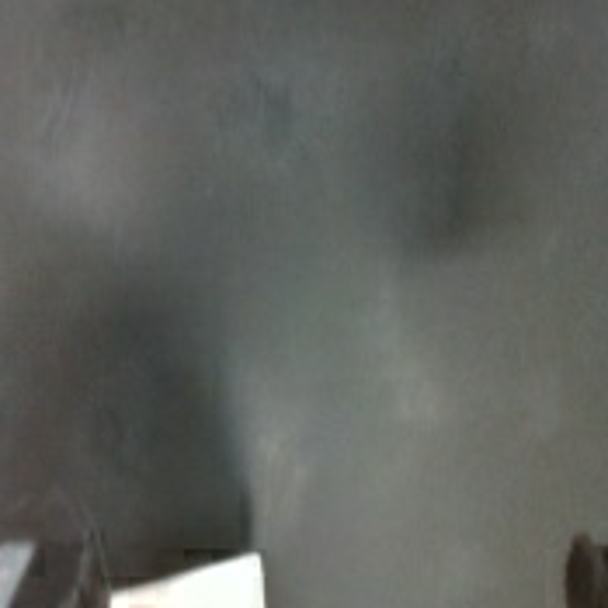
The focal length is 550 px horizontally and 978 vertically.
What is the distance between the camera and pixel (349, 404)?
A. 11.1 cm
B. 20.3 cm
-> A.
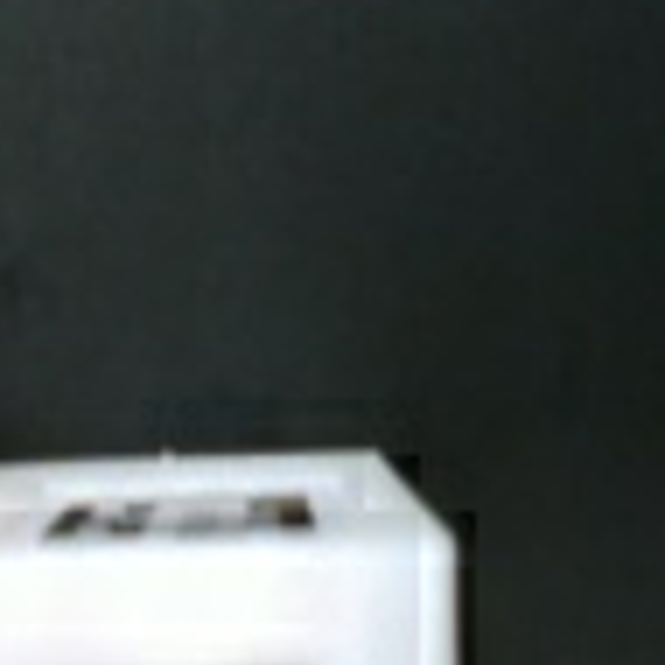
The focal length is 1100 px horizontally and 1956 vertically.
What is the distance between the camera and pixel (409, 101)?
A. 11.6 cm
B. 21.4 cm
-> A.
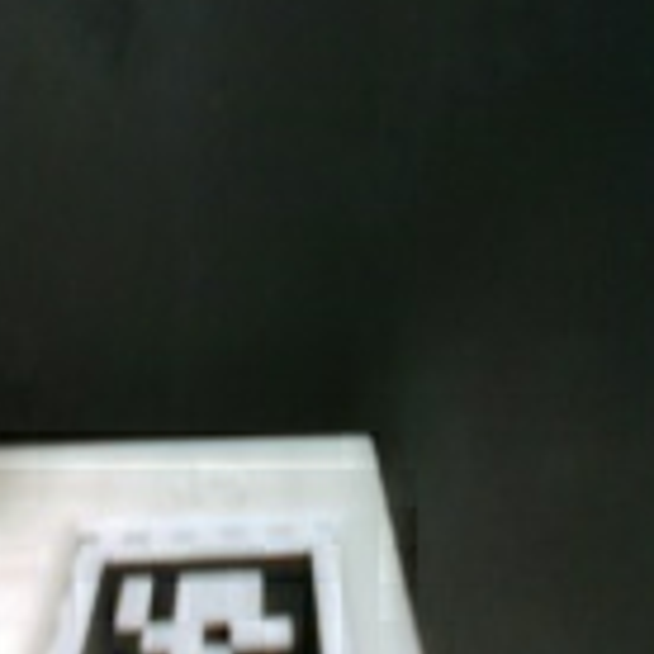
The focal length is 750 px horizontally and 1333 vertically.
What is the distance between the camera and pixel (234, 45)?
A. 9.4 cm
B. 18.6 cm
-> A.
